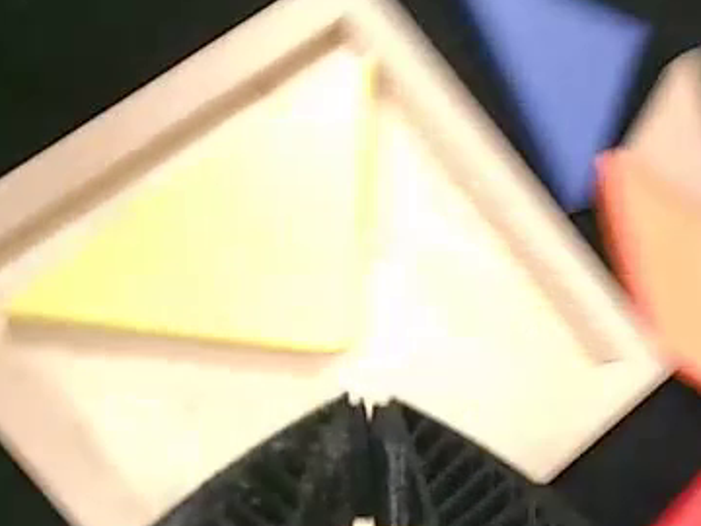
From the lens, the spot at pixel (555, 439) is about 0.198 meters away.
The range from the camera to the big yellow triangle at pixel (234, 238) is 0.193 meters.
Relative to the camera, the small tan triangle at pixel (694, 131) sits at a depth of 0.214 meters.
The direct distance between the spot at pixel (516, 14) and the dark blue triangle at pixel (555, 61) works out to 0.014 meters.
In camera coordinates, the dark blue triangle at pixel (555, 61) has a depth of 0.209 meters.
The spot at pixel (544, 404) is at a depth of 0.199 meters.
